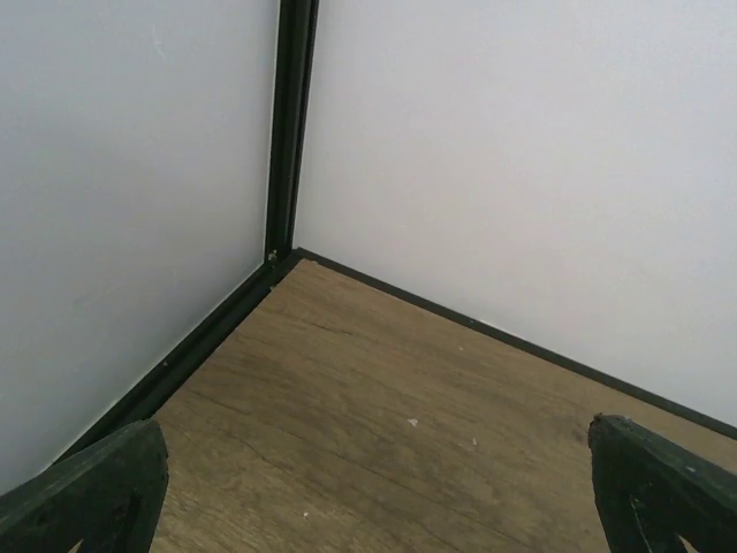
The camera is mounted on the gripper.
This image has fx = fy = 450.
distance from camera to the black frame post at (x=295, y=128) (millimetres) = 532
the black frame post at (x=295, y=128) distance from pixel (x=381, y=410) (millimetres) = 335
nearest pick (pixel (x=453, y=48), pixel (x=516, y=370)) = pixel (x=453, y=48)
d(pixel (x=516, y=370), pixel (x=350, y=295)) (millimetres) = 219
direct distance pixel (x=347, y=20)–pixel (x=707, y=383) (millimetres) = 579
